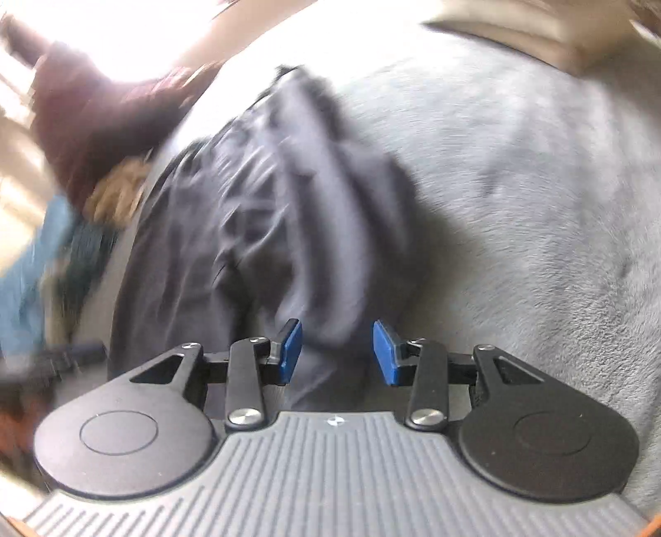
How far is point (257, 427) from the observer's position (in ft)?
0.194

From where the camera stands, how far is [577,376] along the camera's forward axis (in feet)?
0.469

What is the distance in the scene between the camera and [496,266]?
0.203 metres

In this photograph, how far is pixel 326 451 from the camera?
0.051 meters

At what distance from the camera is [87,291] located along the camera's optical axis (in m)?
0.577

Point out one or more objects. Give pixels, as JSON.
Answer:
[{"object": "blue quilt", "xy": [24, 272]}]

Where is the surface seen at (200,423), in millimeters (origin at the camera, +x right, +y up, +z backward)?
(-29, -31, -57)

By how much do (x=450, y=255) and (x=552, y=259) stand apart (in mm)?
80

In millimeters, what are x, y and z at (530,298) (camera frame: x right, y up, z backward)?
(133, -13, -180)

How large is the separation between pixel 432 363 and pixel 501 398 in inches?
1.14

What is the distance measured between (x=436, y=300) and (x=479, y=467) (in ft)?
0.584

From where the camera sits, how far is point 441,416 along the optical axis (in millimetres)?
61

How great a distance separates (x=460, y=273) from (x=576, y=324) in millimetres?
95

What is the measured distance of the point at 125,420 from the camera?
52 millimetres

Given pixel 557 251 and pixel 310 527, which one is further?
pixel 557 251

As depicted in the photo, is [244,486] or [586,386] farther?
[586,386]

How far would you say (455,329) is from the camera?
0.199 m

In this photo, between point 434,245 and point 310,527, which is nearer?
point 310,527
